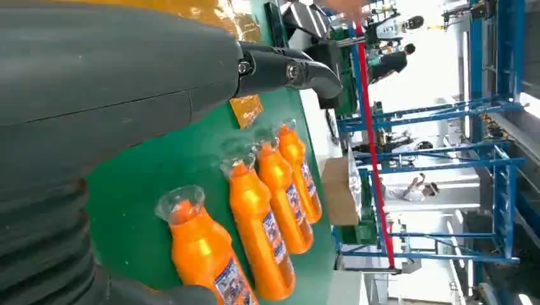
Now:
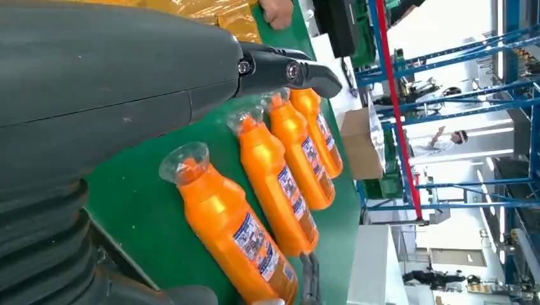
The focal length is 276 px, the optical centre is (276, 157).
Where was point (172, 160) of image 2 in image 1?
[170, 200]
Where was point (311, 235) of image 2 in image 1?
[288, 280]
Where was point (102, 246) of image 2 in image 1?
hidden
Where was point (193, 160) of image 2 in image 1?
[188, 202]
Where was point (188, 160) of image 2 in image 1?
[184, 202]
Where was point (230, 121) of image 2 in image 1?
[224, 166]
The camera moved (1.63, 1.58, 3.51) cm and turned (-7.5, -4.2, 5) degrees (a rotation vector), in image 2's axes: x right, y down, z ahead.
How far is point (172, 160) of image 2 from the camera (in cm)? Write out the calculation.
In image 1: (170, 200)
Lens distortion: small
Corrected for the turn = (170, 200) rotated by (7.5, 4.2, -5) degrees = (196, 171)
Shift in x = 196 − 172 = 24 px
Pixels from centre = 196 − 276 = -80 px
Depth = (focal length × move right − pixels from centre × move ahead) ÷ shift = (276 × 1.63 − (-80) × 3.51) ÷ 24 = (449.88 − (-280.8)) ÷ 24 = 730.68 ÷ 24 = 30.4 cm
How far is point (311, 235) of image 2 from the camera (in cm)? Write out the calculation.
In image 1: (288, 280)
Lens distortion: small
Corrected for the turn = (288, 280) rotated by (7.5, 4.2, -5) degrees = (316, 237)
Shift in x = 316 − 311 = 5 px, too small to triangulate
Estimated depth ≈ 48.1 cm
